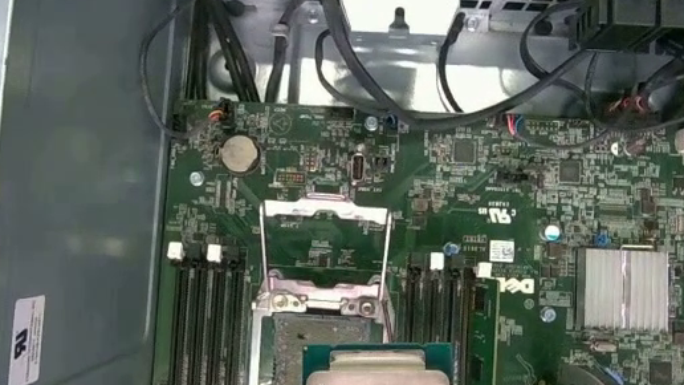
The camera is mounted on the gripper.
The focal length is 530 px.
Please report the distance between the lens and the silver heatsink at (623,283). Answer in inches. Approx. 10.7 inches
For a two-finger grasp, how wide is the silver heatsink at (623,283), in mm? Approx. 46 millimetres
